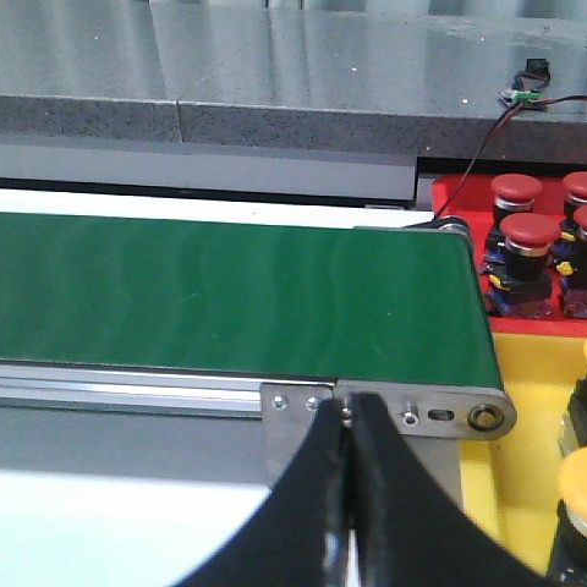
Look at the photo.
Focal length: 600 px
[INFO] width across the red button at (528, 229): 3.5 cm
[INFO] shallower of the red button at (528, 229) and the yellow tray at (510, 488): the yellow tray
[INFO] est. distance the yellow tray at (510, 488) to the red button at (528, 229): 16.0 cm
